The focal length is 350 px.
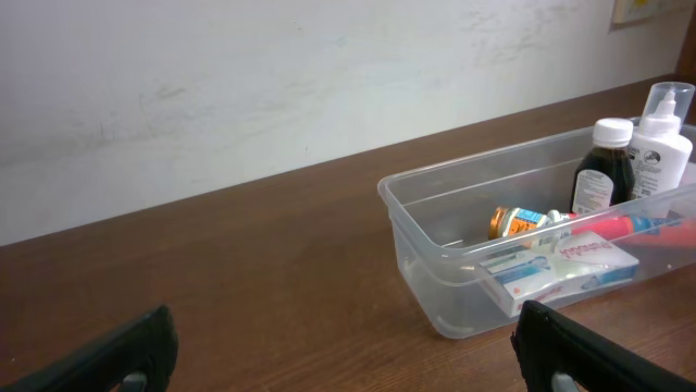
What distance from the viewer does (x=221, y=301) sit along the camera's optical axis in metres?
0.371

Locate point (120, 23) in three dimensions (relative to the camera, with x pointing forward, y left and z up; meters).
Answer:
(0.474, 0.310, 0.235)

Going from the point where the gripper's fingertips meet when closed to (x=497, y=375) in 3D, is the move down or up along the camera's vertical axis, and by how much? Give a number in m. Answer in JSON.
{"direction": "down", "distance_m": 0.097}

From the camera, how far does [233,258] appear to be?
0.432 meters

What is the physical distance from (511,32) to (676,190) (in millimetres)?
512

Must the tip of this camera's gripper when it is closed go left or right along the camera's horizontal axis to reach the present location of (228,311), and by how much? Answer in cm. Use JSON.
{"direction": "left", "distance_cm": 12.0}

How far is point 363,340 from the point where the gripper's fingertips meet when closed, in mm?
228

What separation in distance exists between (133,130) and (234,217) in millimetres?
206

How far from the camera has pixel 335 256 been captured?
411mm

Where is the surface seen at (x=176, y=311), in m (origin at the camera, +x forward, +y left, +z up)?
(0.366, 0.179, -0.120)

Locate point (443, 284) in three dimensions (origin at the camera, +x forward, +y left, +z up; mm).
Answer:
(257, -69, -64)

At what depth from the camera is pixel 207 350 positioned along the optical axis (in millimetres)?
317

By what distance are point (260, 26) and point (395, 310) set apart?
452mm

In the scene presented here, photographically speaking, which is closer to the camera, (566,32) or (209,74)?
(209,74)

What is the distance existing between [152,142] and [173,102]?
0.071 m

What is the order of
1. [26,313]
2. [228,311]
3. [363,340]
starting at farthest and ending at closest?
1. [26,313]
2. [228,311]
3. [363,340]

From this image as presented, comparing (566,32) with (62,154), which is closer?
(62,154)

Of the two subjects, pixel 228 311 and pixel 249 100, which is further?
pixel 249 100

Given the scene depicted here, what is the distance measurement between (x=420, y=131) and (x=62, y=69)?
0.578 metres

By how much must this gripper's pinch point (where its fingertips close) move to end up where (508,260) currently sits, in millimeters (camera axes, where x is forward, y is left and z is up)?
(154, -114, -12)

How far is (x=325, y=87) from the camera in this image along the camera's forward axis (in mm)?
601

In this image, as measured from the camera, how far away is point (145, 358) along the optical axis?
81 mm

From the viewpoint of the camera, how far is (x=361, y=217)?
0.477 m

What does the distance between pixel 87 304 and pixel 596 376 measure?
1.577 ft

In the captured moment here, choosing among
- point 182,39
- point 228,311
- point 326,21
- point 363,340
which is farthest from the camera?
point 326,21

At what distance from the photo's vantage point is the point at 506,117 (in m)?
0.737

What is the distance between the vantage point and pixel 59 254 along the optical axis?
0.495 metres
